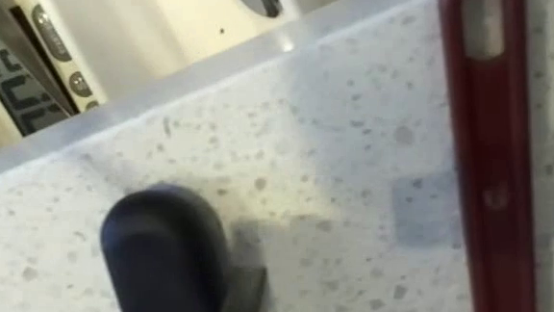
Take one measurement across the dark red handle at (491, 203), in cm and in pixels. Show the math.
Real size: about 1.9 cm
Edges: (461, 206), (533, 200)
Apparent size = sqrt((533 - 461)^2 + (206 - 200)^2) = 72 px
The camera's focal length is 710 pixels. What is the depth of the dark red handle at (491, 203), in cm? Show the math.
Depth = focal length * real size / apparent size = 710 * 1.9 / 72 = 18.7 cm
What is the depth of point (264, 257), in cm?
20.6
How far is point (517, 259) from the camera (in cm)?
19.2
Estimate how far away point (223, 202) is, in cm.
19.7
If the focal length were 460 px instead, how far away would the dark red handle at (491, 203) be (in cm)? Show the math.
Depth = focal length * real size / apparent size = 460 * 1.9 / 72 = 12.1 cm
